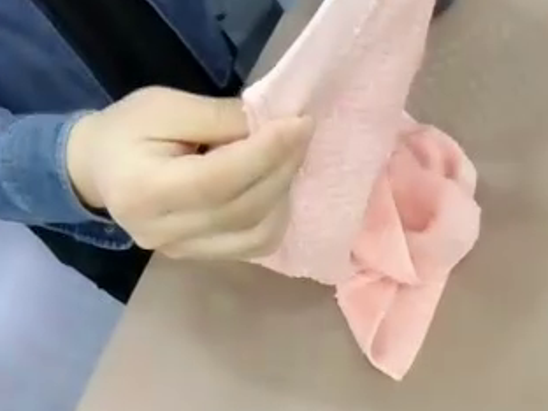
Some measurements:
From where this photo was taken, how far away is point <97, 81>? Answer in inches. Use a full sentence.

The scene depth at point <97, 81> is 25.2 inches.

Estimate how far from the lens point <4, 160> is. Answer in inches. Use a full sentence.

From the lens, point <4, 160> is about 14.9 inches away.

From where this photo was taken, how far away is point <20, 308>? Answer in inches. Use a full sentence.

Point <20, 308> sits 79.7 inches from the camera.

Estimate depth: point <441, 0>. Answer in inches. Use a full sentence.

Looking through the camera, point <441, 0> is about 32.2 inches away.

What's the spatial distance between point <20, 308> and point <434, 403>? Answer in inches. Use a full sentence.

The distance separating point <20, 308> and point <434, 403> is roughly 70.0 inches.

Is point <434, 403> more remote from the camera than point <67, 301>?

no

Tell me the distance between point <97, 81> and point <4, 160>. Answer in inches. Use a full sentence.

Point <97, 81> and point <4, 160> are 11.0 inches apart.

